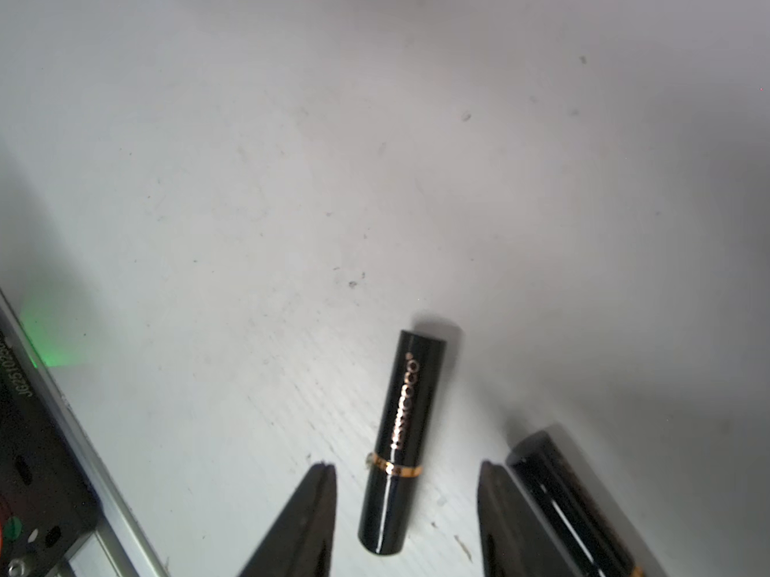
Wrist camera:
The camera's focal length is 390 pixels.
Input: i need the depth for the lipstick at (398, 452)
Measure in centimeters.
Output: Roughly 15.1 cm.
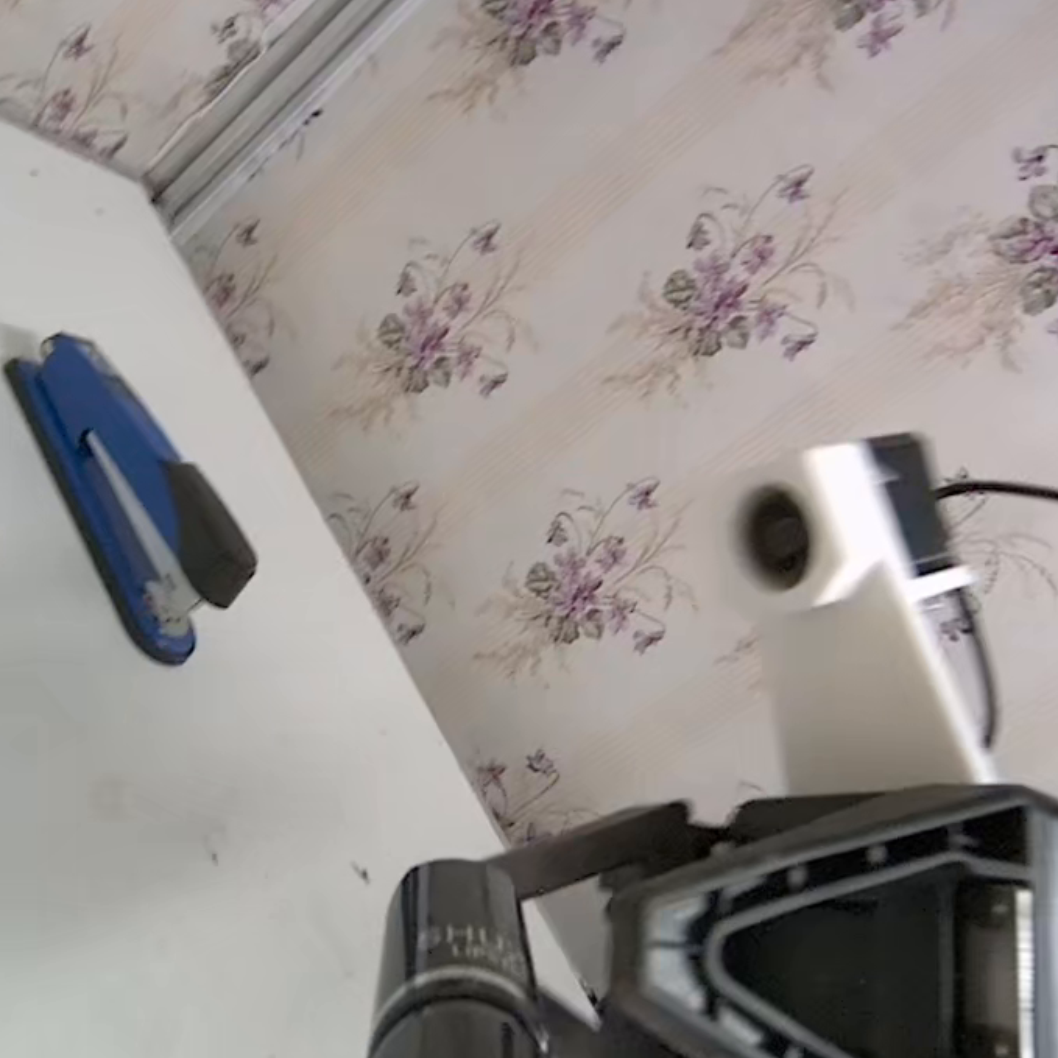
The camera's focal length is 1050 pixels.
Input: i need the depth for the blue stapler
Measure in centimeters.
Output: Roughly 48.2 cm.
